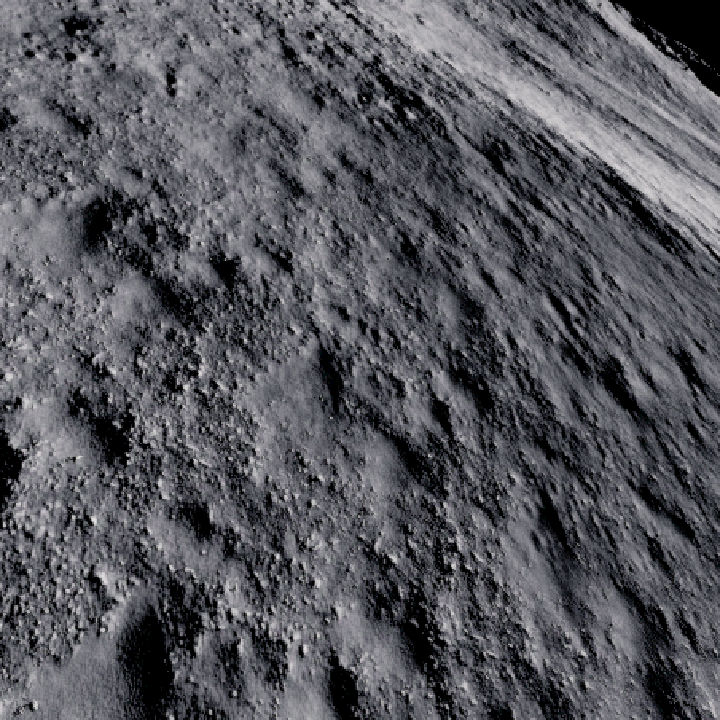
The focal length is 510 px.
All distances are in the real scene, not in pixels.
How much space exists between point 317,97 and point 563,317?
8.32 m

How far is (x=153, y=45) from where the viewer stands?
36.6 ft

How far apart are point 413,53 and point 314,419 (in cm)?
2011

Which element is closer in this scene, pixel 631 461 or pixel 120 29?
pixel 631 461

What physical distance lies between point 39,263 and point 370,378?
483 cm

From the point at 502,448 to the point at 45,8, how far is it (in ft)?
40.8

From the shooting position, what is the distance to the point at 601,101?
123 feet

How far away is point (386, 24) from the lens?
77.4 feet

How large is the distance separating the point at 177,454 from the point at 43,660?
2.20 meters

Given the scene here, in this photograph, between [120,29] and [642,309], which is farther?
[642,309]

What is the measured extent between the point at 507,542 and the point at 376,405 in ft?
8.69

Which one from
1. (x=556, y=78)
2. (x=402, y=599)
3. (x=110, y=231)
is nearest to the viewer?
(x=402, y=599)

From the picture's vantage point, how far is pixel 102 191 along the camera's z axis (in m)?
7.72

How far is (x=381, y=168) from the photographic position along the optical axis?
12.2m

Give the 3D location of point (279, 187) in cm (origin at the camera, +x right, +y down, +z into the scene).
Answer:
(-159, -340, 986)

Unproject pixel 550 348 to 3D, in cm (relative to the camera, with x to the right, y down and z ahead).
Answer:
(387, -26, 1050)

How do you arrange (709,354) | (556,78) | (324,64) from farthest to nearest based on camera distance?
(556,78) → (324,64) → (709,354)

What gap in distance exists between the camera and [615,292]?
13.2m

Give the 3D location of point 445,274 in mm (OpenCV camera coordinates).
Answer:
(1743, -1764, 10494)

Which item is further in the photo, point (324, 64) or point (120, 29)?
point (324, 64)

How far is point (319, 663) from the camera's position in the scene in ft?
17.7

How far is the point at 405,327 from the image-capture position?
903 cm

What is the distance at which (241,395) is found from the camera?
6735 mm
